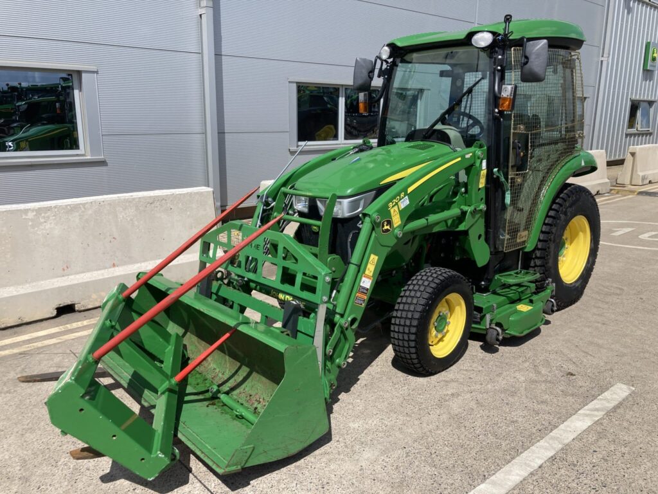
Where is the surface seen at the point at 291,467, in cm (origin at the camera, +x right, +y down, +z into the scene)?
(-21, 125, 314)

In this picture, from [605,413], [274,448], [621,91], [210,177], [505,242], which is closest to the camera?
[274,448]

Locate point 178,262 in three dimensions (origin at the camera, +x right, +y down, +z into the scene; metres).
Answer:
(-1.60, 0.17, 5.95)

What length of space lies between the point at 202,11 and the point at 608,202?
8942 millimetres

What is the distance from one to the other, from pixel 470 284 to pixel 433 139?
1240 mm

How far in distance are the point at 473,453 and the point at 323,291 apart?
4.24 feet

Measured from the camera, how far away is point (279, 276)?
3.65 meters

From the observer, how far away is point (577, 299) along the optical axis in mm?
5621

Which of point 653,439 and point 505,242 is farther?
point 505,242

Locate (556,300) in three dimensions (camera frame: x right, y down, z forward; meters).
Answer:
(2.19, 0.52, 5.35)

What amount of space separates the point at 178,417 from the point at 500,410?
2.08 meters

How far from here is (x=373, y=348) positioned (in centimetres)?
468

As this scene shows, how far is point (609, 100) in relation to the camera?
16.6 m

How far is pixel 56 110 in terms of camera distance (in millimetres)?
7320

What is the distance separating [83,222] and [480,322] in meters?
3.79

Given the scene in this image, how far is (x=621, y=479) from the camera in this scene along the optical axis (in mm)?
3023

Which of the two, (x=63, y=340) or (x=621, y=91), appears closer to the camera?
(x=63, y=340)

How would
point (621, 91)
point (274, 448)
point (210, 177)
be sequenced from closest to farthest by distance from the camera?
point (274, 448), point (210, 177), point (621, 91)

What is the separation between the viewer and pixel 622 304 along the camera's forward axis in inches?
222

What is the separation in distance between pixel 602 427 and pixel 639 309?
2.46 metres

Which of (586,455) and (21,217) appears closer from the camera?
(586,455)

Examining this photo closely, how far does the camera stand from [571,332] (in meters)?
4.95

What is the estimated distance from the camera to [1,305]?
4922 mm
